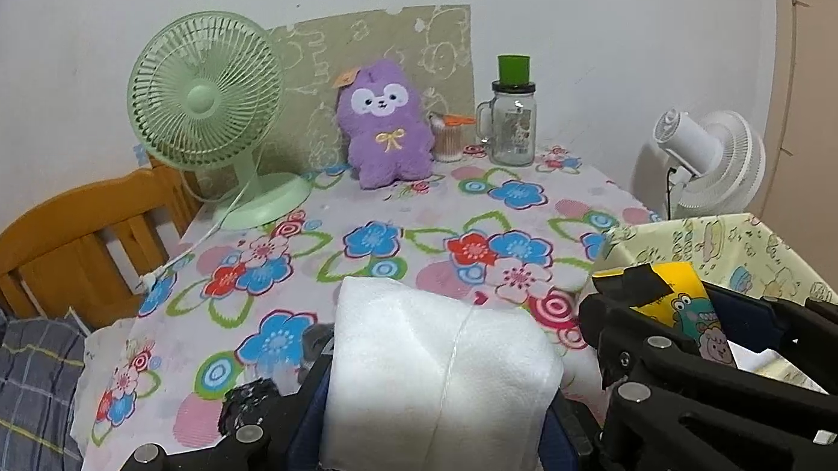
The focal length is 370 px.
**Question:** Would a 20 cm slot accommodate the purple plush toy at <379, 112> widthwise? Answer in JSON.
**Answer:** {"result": true}

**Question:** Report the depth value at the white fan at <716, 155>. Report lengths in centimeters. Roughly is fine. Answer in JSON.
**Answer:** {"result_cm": 61}

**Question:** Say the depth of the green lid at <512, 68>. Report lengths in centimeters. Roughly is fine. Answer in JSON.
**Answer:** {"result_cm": 51}

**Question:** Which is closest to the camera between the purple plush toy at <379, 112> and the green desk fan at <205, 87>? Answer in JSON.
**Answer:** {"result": "green desk fan"}

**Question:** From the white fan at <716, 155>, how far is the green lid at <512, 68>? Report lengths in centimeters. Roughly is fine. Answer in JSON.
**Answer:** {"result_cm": 52}

